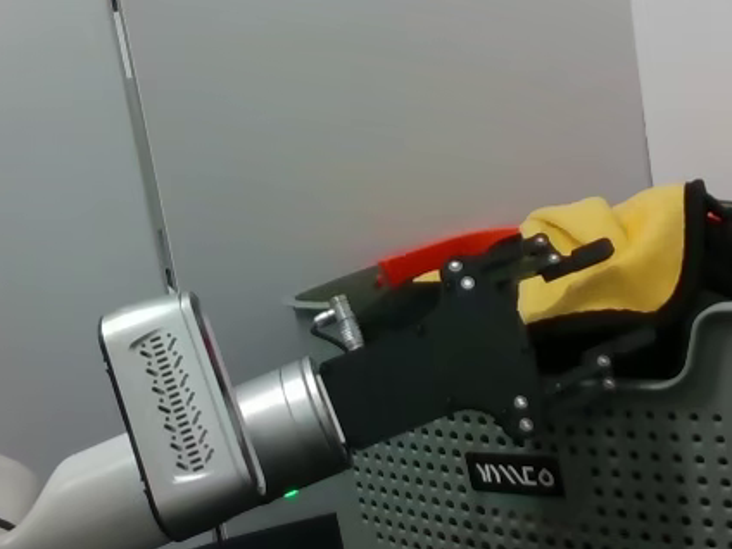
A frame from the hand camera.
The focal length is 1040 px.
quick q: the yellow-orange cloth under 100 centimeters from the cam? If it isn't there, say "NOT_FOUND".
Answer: yes
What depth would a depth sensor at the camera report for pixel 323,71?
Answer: 75.7 centimeters
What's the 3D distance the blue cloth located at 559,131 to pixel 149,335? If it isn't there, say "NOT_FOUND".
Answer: NOT_FOUND
